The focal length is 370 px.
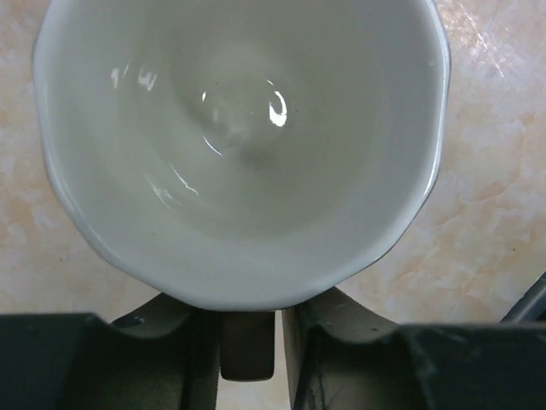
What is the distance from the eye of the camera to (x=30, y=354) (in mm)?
30

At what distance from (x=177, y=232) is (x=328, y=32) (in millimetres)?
58

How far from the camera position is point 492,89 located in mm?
192

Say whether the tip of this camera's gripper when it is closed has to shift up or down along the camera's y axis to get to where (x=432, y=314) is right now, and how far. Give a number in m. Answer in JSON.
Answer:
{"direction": "down", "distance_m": 0.045}

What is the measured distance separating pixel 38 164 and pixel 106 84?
0.141 meters

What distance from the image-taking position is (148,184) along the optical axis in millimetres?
88

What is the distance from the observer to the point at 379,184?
0.080 metres

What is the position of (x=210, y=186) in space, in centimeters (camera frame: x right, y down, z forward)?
(-1.7, -0.5, 10.1)

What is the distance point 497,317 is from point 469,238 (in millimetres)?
55

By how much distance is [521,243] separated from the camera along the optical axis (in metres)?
0.214

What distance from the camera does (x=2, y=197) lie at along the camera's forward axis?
0.629 feet

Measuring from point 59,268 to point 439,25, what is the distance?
0.705ft

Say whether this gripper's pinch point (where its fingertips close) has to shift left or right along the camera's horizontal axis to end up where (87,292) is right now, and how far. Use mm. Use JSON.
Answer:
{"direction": "left", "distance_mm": 100}

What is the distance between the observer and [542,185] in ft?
0.676

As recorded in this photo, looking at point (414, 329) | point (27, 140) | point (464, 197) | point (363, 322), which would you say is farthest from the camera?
point (464, 197)

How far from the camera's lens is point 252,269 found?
8.4 cm

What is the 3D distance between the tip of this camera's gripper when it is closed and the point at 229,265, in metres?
0.064

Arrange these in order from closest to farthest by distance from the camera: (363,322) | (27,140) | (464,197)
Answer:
1. (363,322)
2. (27,140)
3. (464,197)

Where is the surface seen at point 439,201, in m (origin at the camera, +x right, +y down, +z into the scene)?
(0.091, -0.002, 0.205)

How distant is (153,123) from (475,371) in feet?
0.283

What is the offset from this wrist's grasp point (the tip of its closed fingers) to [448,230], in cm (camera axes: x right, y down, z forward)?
(10.5, -0.5, 6.1)

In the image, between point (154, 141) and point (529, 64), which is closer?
point (154, 141)

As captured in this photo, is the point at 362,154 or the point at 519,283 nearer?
the point at 362,154

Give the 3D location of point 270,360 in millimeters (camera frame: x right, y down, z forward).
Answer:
(-1, 43, 102)

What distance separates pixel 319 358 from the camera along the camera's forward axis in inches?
2.60

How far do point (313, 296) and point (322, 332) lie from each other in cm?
2.6

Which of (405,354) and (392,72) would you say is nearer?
(405,354)
